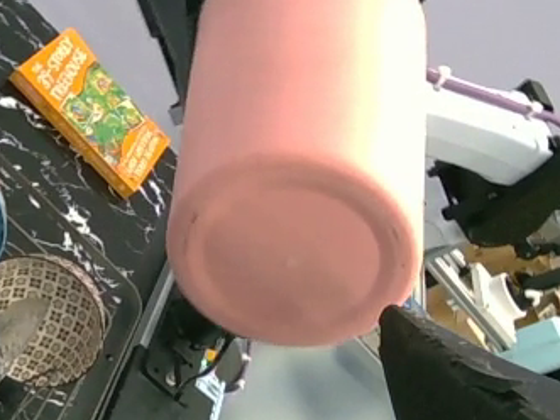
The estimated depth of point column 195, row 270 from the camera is 159 millimetres.
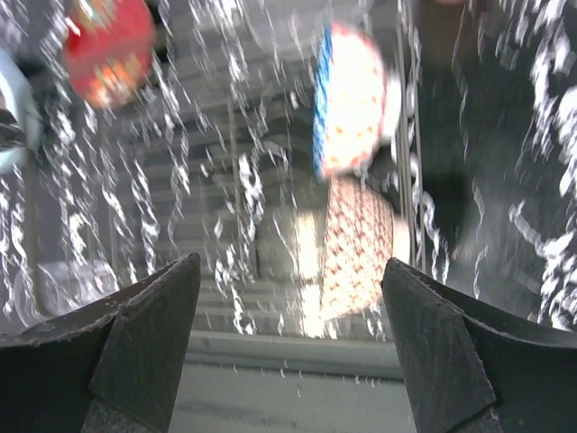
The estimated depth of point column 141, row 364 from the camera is 94 millimetres.
